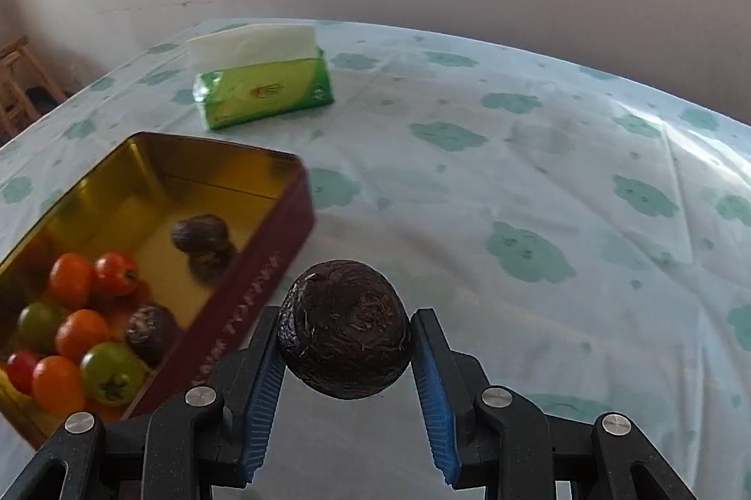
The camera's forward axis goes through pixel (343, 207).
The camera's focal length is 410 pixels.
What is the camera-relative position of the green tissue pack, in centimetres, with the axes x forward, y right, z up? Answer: [37.5, -8.9, 13.5]
